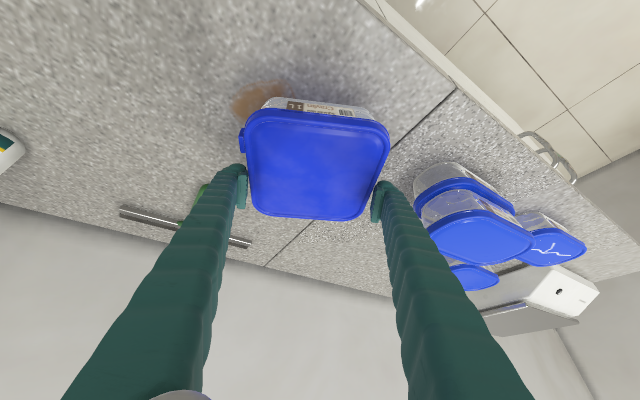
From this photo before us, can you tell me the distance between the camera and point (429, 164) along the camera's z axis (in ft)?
1.246

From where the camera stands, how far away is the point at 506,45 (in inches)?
40.64

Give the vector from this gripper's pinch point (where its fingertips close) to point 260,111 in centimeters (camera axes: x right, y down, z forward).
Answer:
(-4.4, -7.2, -7.3)

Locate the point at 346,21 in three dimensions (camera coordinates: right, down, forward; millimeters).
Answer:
(25, -172, 237)

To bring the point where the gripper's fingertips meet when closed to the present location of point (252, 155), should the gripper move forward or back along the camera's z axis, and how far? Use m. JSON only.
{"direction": "back", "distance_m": 0.044}

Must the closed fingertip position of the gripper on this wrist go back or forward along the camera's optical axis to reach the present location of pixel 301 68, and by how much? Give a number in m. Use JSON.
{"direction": "back", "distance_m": 0.032}

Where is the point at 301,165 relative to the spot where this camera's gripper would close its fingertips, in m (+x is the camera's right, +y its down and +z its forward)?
(-0.009, -0.027, -0.035)

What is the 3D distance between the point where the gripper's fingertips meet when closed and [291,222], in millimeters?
212

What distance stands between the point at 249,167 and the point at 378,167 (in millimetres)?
141

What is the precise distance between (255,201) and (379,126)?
0.574 feet

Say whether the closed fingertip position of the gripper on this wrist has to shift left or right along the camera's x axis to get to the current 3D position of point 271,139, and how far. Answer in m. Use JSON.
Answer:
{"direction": "left", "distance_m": 0.036}

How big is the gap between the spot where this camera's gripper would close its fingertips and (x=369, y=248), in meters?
0.336

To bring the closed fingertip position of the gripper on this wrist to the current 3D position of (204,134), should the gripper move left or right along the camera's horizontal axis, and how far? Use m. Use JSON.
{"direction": "left", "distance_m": 0.146}

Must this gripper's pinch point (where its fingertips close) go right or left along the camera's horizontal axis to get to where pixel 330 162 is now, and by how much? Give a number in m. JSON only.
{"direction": "right", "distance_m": 0.022}

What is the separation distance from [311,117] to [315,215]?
0.488 feet

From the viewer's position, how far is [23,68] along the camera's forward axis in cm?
27.0

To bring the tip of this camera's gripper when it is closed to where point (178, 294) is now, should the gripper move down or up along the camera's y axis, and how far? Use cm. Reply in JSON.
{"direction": "down", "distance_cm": 4.0}

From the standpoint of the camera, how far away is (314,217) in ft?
1.123

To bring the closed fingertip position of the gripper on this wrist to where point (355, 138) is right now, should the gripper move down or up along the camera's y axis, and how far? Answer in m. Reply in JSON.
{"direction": "up", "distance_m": 0.050}

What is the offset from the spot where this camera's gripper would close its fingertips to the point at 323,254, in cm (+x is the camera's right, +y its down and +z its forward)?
(2.0, 14.5, 30.7)
